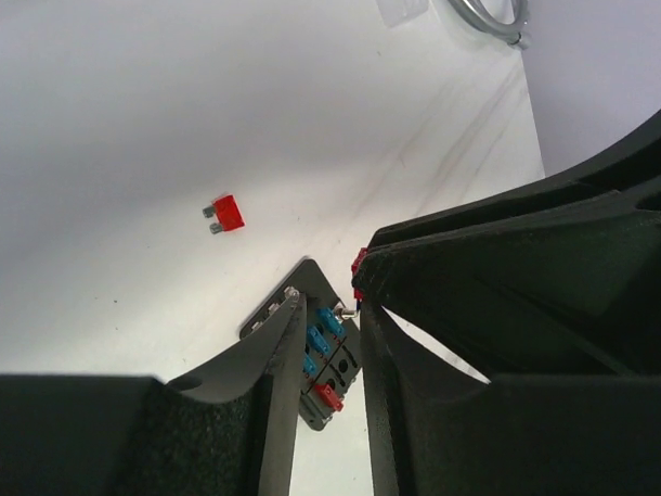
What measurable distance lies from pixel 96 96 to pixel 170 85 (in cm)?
3.8

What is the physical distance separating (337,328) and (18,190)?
0.166 m

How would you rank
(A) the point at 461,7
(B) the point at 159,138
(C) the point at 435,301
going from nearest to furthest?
(C) the point at 435,301 → (B) the point at 159,138 → (A) the point at 461,7

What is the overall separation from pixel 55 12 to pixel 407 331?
11.70 inches

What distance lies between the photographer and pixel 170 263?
0.690ft

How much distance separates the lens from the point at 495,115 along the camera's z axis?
511 millimetres

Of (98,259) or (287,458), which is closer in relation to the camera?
(287,458)

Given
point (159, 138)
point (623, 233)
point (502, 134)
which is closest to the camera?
point (623, 233)

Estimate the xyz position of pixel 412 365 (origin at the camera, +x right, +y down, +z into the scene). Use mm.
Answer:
(16, 23, 84)

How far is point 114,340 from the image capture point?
189 millimetres

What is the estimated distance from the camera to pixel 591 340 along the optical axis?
0.369 feet

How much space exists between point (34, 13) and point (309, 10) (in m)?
0.176

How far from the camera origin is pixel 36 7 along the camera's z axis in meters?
0.180

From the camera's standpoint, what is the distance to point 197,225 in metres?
0.223

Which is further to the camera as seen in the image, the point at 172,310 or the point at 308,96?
the point at 308,96

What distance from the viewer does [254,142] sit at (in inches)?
9.98

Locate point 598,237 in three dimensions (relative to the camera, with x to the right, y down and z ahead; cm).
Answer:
(6.7, -0.3, 10.4)

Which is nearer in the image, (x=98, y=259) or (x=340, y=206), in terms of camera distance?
(x=98, y=259)

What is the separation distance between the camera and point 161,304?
0.673 ft

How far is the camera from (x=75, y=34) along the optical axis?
190 mm

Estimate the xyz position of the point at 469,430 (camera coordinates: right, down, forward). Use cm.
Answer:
(1.0, 1.3, 3.1)

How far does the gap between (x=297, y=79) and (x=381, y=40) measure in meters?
0.116

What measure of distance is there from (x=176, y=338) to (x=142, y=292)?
0.028 meters
